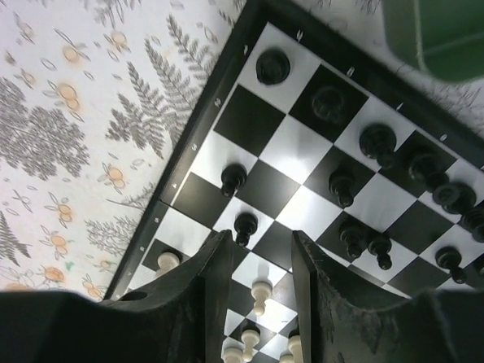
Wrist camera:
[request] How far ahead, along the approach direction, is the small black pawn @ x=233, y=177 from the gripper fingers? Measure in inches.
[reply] approx. 2.1 in
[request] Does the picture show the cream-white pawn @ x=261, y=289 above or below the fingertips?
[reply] below
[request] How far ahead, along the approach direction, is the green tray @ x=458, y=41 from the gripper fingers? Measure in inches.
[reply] approx. 3.3 in
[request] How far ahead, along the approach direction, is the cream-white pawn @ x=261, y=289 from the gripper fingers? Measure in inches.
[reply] approx. 0.8 in
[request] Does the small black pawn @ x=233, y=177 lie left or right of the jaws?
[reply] left
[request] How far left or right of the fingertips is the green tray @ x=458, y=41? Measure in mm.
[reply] right: 102 mm
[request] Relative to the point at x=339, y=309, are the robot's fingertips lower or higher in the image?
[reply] higher
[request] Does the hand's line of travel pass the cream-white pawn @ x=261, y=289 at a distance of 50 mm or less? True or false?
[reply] false
